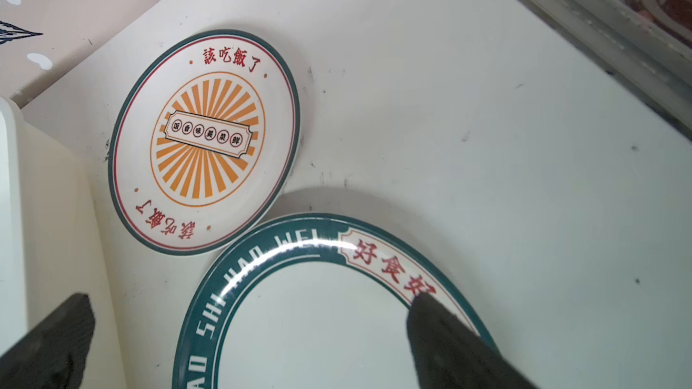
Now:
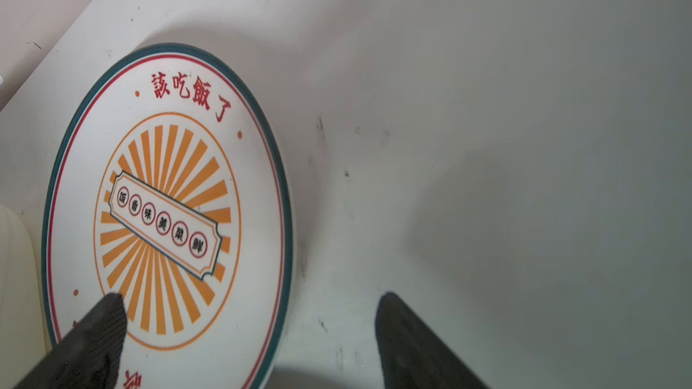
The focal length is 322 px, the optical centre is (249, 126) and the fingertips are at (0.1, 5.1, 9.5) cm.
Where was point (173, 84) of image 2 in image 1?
[219, 55]
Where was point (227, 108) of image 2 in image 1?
[257, 63]
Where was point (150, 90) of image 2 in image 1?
[201, 59]
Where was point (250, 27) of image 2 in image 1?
[269, 25]
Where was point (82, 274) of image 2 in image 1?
[141, 178]
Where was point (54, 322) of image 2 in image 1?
[121, 207]
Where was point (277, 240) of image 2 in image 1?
[290, 124]
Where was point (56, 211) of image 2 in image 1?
[120, 141]
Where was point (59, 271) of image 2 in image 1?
[123, 179]
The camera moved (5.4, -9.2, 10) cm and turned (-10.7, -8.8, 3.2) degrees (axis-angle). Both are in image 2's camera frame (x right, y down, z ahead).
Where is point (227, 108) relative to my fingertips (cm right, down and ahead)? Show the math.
Same point in image 1: (257, 63)
Lens distortion: small
Corrected for the turn = (257, 63) rotated by (10.7, 8.8, -3.2) degrees = (304, -6)
Shift in y = -6 − 108 = -114 px
Pixels from centre = -6 − 126 = -132 px
Depth = (focal length × move down − pixels from centre × move ahead) ÷ shift = (322 × (-9.2) − (-132) × 10) ÷ (-114) = (-2962.4 − (-1320)) ÷ (-114) = -1642.4 ÷ (-114) = 14.4 cm
Right of the camera = (x − centre x) × depth ÷ focal length = (227 − 249) × 14.4 ÷ 322 = -1.0 cm
Down from the camera = (y − centre y) × depth ÷ focal length = (108 − 126) × 14.4 ÷ 322 = -0.8 cm
From the fingertips = (right, down, depth) − fingertips = (-1.0, -0.8, 14.4) − (0.1, 5.1, 9.5) = (-1.1, -5.9, 4.9) cm
Would the fingertips close on that exact spot? no
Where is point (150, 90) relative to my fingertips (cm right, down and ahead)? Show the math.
Same point in image 1: (201, 59)
Lens distortion: small
Corrected for the turn = (201, 59) rotated by (10.7, 8.8, -3.2) degrees = (244, -4)
Shift in x = 244 − 150 = 94 px
Pixels from centre = 244 − 249 = -5 px
Depth = (focal length × move right − pixels from centre × move ahead) ÷ shift = (322 × 5.4 − (-5) × 10) ÷ 94 = (1738.8 − (-50)) ÷ 94 = 1788.8 ÷ 94 = 19.0 cm
Right of the camera = (x − centre x) × depth ÷ focal length = (150 − 249) × 19.0 ÷ 322 = -5.8 cm
Down from the camera = (y − centre y) × depth ÷ focal length = (90 − 126) × 19.0 ÷ 322 = -2.1 cm
From the fingertips = (right, down, depth) − fingertips = (-5.8, -2.1, 19.0) − (0.1, 5.1, 9.5) = (-5.9, -7.2, 9.5) cm
Would the fingertips close on that exact spot? no
